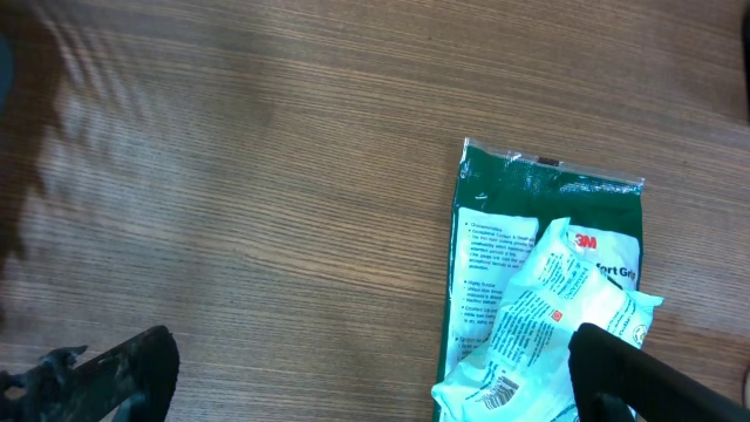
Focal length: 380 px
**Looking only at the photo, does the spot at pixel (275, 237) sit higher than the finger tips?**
yes

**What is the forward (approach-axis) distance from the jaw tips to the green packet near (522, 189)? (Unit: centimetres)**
16.0 cm

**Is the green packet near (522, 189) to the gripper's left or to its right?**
right

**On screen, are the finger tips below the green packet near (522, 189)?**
yes

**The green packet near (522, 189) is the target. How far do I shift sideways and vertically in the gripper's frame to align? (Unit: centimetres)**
9.6 cm to the right, 2.4 cm down

